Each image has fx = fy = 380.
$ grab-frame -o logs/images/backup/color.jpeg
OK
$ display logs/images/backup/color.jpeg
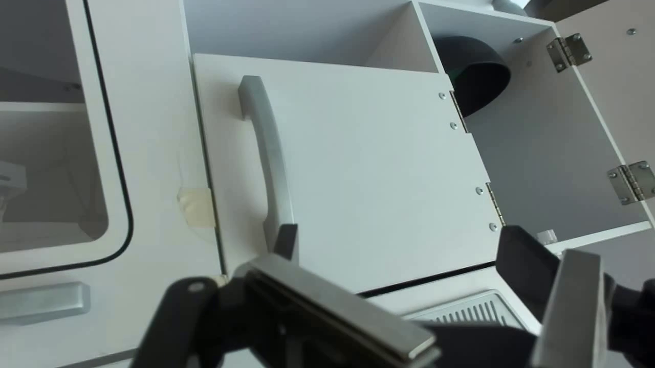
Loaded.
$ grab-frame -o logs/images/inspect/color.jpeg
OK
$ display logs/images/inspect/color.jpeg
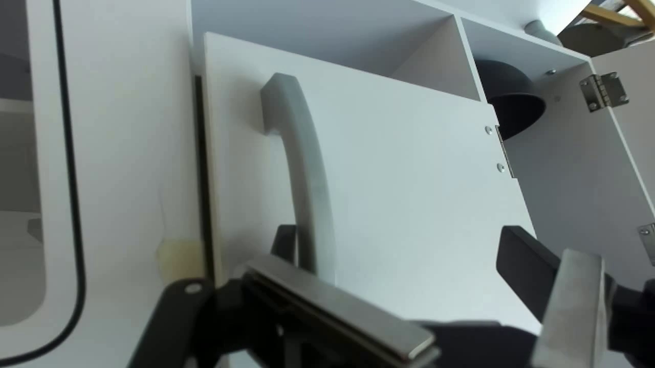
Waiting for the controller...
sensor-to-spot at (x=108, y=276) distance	14 cm
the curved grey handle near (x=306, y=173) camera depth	15 cm
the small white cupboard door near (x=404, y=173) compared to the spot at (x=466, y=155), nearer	The small white cupboard door near (x=404, y=173)
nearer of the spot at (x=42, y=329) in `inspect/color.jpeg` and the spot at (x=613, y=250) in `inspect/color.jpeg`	The spot at (x=42, y=329) in `inspect/color.jpeg`
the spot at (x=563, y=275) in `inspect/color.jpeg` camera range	11 cm
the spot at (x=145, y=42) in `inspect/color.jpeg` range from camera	18 cm
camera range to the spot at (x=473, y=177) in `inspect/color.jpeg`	26 cm
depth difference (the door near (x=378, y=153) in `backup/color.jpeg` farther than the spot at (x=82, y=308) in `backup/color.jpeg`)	12 cm
